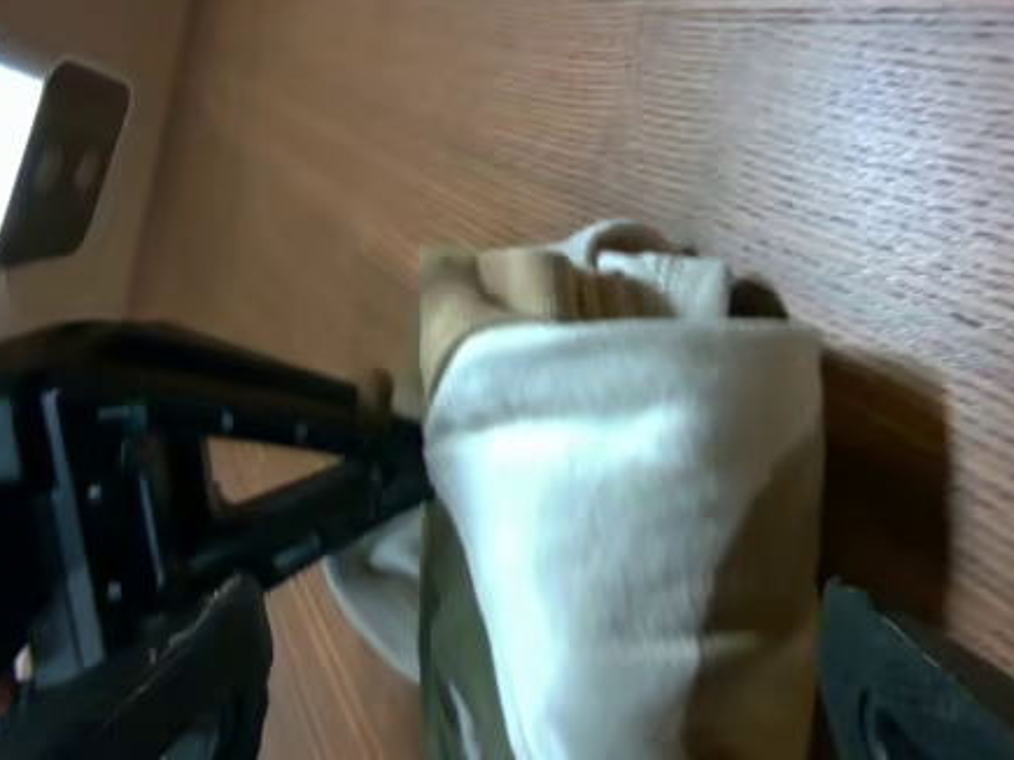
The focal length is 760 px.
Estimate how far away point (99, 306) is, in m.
0.699
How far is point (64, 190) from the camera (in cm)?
14.4
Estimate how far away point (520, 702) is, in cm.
12.2
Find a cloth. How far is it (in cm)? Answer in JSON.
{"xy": [623, 448], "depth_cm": 11.9}
